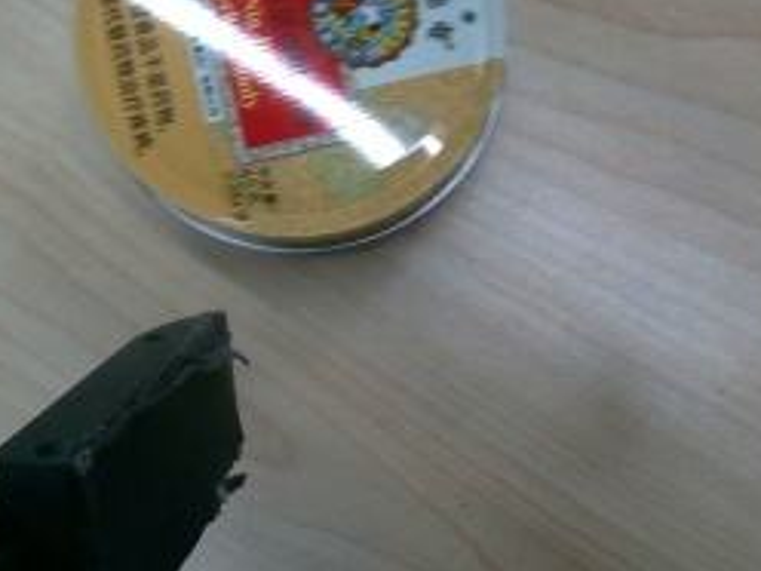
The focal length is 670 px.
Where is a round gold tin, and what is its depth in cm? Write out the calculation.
Position in the image: (289, 84)
Edge pixels: (90, 95), (498, 95)
Apparent size = 498 − 90 = 408 px
Physical size ≈ 6.5 cm
Distance from the camera = focal length × physical size ÷ apparent size = 670 × 6.5 ÷ 408 = 10.7 cm
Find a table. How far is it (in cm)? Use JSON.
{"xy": [737, 170], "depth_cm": 13.6}
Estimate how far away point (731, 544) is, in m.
0.130
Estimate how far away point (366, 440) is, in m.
0.125
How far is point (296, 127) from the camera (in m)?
0.107
